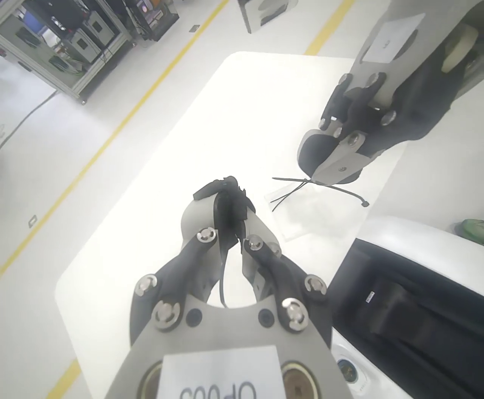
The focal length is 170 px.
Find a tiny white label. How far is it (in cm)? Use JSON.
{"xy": [249, 373], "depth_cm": 4.8}
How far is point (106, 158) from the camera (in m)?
1.84
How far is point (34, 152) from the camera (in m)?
2.40
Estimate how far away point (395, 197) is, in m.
0.88
